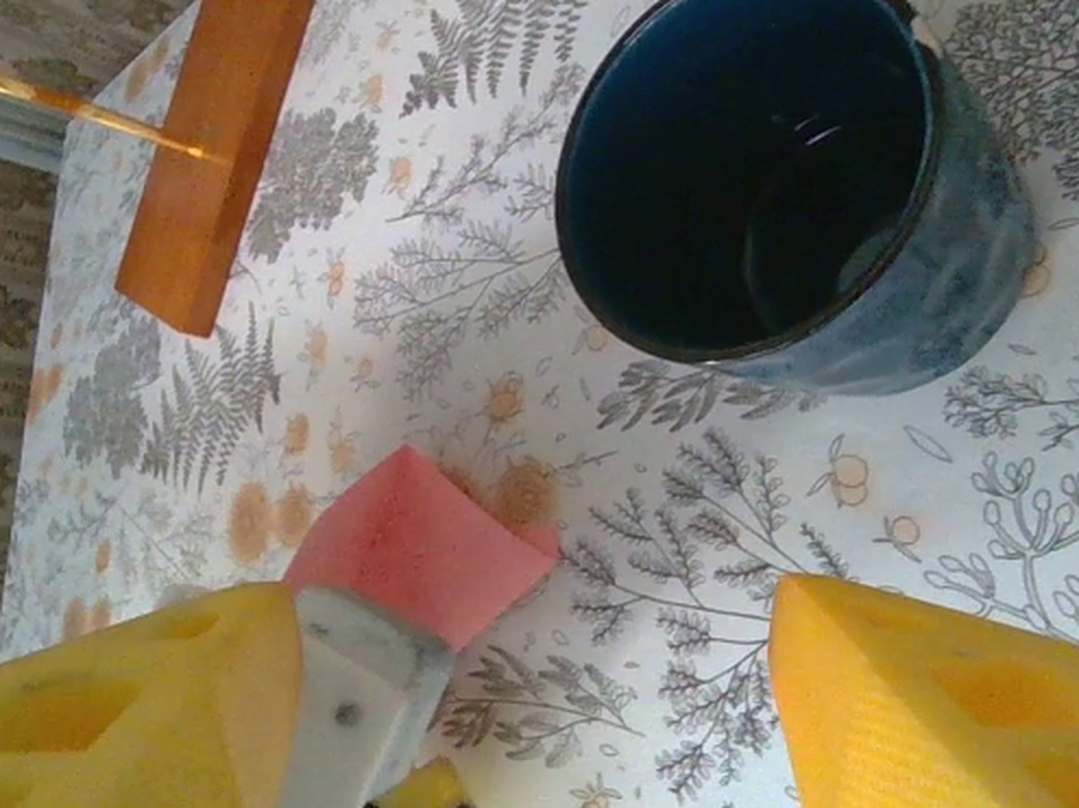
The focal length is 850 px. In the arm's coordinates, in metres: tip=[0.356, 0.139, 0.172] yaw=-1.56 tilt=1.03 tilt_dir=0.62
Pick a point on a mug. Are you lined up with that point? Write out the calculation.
Mug: at (781, 190)
Where the gripper would land if lowered vertically: (988, 603)
Offset right in the picture ≈ -0.032 m
Offset up in the picture ≈ 0.115 m
Picture right, in the arm's axes = (cos(yaw), sin(yaw)) = (cos(-1.56), sin(-1.56)) = (0.011, -1.000)
Picture up, in the arm's axes = (-sin(yaw), cos(yaw)) = (1.000, 0.011)
Move = offset right × picture right + offset up × picture up = -0.032 × (0.011, -1.000) + 0.115 × (1.000, 0.011) = (0.115, 0.033) m
Target = tip + move = (0.356, 0.139) + (0.115, 0.033) = (0.471, 0.172) m
Distance to move = √(0.115² + 0.033²) = 0.120 m
Lined up (within 0.02 m)? 0.120 ≥ 0.02, so no
